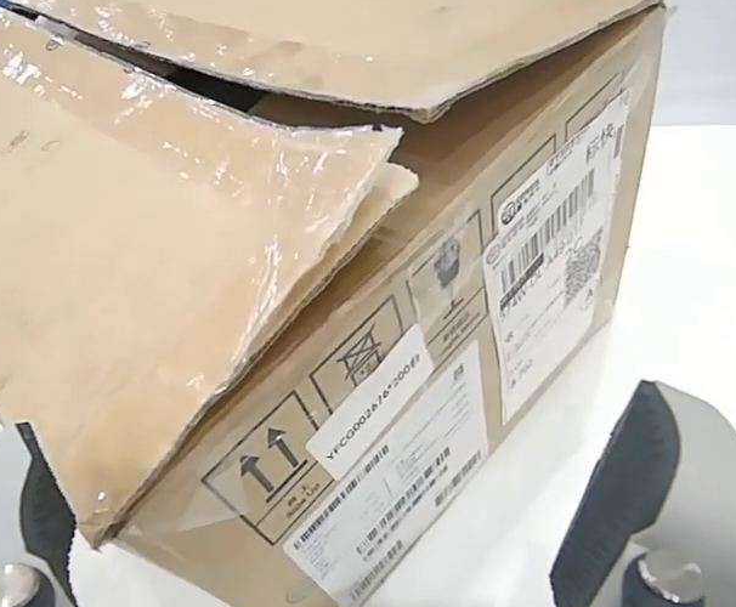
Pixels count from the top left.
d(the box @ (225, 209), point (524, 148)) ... 3.5 inches
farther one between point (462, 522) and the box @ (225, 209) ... Point (462, 522)
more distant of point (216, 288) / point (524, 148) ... Point (524, 148)
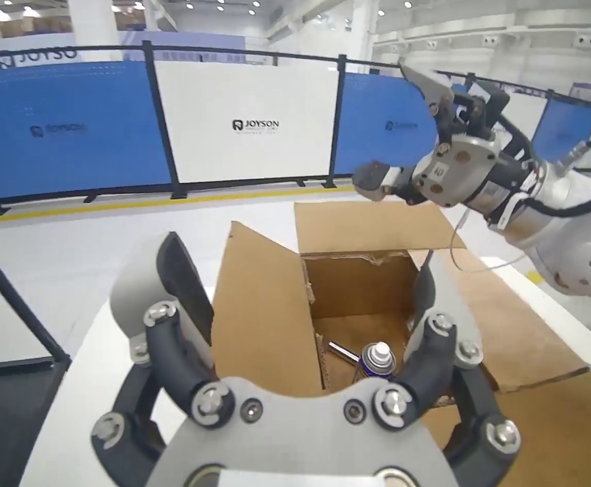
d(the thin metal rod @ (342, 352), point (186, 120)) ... 85.1 inches
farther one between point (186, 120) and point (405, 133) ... Point (405, 133)
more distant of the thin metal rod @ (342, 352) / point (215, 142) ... Point (215, 142)
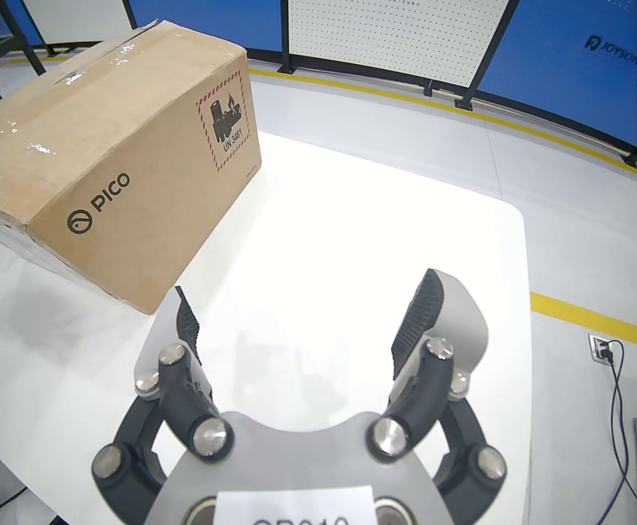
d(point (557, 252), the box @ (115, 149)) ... 65.8 inches
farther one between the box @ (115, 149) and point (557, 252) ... Point (557, 252)
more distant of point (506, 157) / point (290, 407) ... Point (506, 157)
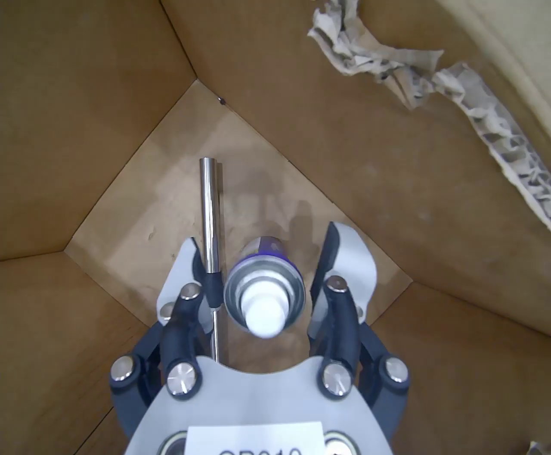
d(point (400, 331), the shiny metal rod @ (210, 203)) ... 7.9 inches
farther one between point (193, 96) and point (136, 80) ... Point (193, 96)
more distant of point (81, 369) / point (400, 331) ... Point (400, 331)
